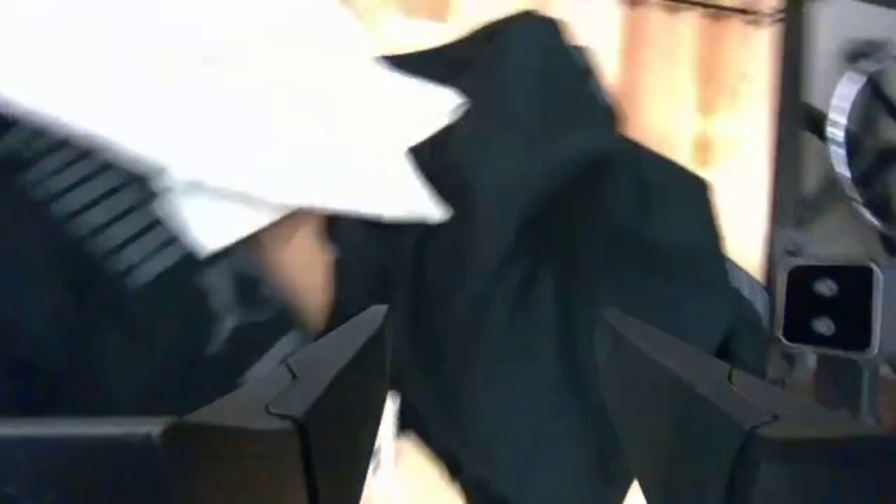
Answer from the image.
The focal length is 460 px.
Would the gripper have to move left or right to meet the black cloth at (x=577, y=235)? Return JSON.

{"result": "right"}

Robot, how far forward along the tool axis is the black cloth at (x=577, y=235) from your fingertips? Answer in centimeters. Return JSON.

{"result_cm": 12.3}

